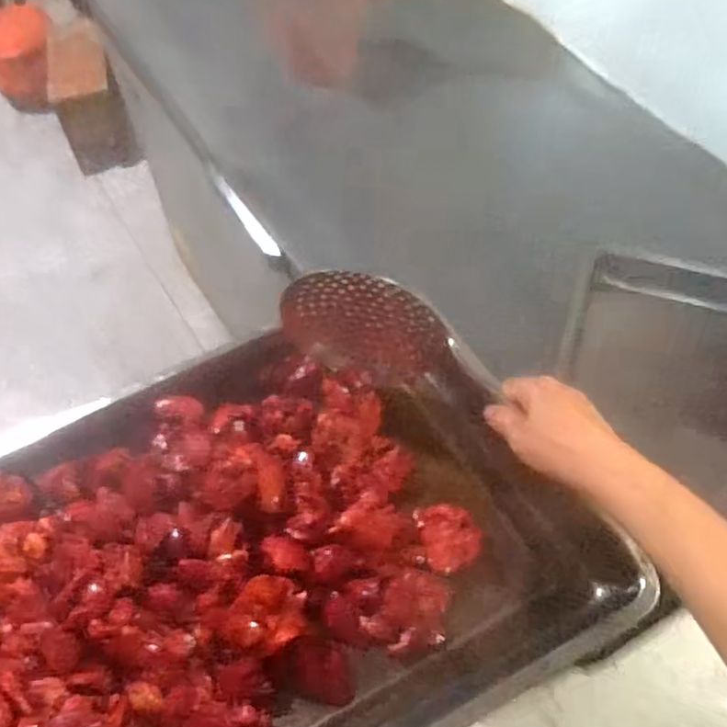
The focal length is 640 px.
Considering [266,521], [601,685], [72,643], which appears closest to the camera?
[72,643]

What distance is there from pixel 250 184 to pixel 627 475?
2.661ft

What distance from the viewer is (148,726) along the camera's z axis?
0.437 metres

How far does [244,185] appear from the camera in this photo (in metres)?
1.058

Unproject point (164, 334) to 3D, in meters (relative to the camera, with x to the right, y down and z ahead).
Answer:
(-0.658, -0.083, 2.067)

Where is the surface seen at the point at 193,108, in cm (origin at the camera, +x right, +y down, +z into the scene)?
(-29.3, -41.7, 112.4)

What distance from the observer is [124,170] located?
7.391 ft

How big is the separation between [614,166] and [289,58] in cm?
56.6

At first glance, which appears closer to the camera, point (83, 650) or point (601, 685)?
point (83, 650)

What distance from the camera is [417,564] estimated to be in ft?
1.761

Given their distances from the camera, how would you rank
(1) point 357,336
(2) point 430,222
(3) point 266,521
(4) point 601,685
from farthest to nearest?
(4) point 601,685
(2) point 430,222
(1) point 357,336
(3) point 266,521

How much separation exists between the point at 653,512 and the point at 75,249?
2111mm

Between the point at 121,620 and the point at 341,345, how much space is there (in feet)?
1.053

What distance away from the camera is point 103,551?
1.636 feet

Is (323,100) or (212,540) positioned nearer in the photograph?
(212,540)

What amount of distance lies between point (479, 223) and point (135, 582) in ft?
3.016

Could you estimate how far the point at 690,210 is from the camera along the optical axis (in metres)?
1.058

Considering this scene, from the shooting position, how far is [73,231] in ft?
7.059

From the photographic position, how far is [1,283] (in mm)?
1976

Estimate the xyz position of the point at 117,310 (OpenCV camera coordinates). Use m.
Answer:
(-0.810, -0.161, 2.065)

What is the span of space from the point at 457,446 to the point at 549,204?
0.706 meters

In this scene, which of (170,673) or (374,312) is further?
(374,312)

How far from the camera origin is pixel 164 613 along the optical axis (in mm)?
497
